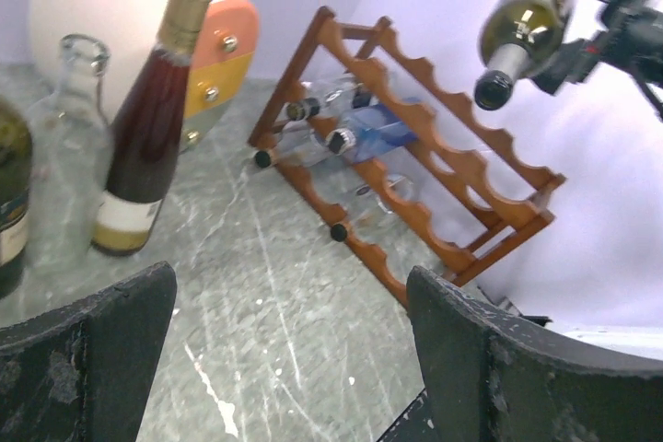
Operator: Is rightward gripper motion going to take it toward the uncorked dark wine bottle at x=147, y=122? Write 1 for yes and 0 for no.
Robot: 0
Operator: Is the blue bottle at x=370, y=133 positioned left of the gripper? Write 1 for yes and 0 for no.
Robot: 0
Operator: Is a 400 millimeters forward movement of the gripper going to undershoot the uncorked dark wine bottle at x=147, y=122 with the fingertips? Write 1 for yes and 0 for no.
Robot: 0
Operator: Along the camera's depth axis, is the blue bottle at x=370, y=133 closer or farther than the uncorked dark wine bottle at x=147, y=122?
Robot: Farther
